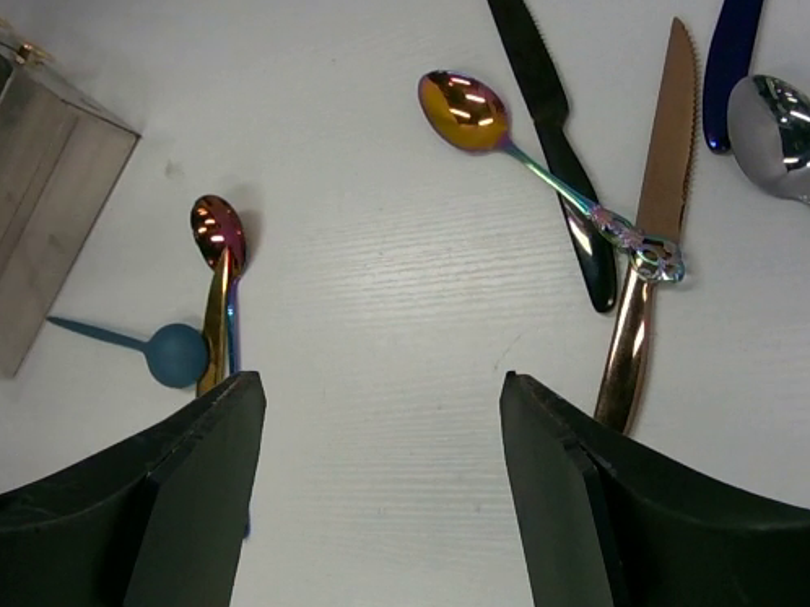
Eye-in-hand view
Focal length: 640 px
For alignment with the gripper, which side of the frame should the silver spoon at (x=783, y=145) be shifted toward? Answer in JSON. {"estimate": "left"}
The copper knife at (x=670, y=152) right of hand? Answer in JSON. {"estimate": true}
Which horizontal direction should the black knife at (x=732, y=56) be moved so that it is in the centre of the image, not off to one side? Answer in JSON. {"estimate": "left"}
